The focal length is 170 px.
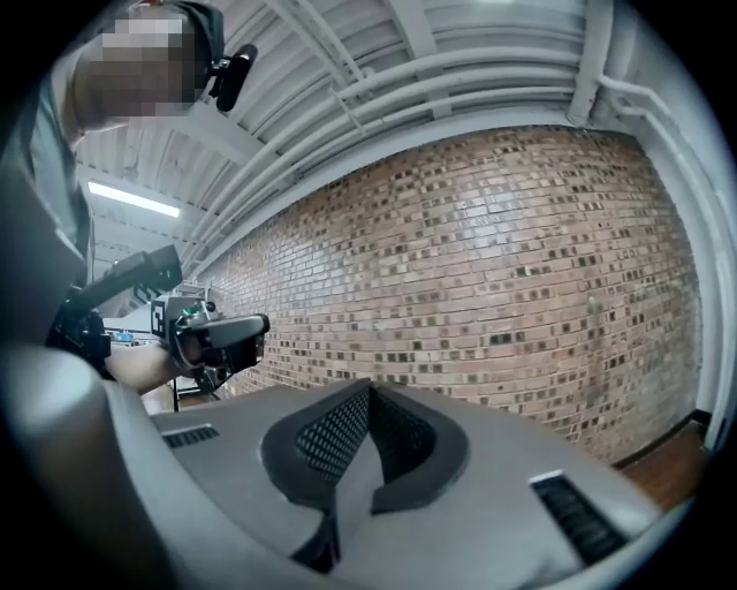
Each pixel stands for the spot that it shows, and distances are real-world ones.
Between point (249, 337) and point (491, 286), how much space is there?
908 millimetres

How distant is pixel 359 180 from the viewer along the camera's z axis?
3.885 feet

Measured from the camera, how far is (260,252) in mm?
1641

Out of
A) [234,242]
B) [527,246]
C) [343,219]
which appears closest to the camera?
[527,246]

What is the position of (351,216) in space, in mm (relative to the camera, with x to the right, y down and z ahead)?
(-134, -512, 1157)

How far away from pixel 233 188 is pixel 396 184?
1681 mm

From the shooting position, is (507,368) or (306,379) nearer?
(507,368)

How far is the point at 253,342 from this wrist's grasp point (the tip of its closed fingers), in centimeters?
20.0

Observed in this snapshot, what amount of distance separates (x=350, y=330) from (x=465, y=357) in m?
0.65

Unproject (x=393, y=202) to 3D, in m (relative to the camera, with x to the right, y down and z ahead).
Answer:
(0.142, -0.552, 1.028)

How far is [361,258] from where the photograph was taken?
3.500 feet

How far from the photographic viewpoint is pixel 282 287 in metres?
1.37

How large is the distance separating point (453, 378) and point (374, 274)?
695 millimetres

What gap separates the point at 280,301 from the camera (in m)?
1.36

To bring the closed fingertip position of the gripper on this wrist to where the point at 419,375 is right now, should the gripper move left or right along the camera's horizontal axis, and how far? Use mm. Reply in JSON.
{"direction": "right", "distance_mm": 256}

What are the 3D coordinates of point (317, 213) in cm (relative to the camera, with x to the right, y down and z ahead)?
(-44.2, -62.0, 132.7)

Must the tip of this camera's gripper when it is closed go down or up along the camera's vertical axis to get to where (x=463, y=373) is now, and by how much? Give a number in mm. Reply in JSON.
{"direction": "down", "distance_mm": 355}

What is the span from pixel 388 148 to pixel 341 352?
1.51 metres

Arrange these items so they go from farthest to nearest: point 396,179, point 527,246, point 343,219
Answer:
1. point 343,219
2. point 396,179
3. point 527,246

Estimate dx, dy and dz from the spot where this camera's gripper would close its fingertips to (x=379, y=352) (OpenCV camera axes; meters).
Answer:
(0.055, 0.297, 0.819)

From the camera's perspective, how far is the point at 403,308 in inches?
35.58

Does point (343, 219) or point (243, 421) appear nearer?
point (243, 421)

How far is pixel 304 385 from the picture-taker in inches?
44.46

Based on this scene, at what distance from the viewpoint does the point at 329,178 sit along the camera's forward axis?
1327 mm

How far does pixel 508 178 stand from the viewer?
2.384 feet

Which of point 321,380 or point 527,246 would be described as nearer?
point 527,246

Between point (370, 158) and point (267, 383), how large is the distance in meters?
2.10
